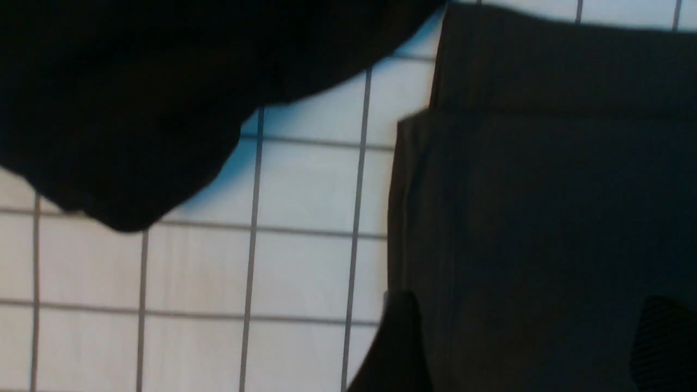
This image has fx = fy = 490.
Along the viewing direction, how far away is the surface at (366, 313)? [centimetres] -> About 23.3 cm from the camera.
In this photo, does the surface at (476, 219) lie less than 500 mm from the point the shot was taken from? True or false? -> true
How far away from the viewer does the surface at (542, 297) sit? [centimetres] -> Approximately 23.1 cm.
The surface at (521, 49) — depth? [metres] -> Around 0.225 m.
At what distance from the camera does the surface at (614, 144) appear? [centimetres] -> Depth: 23.0 cm.
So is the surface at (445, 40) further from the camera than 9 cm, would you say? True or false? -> true
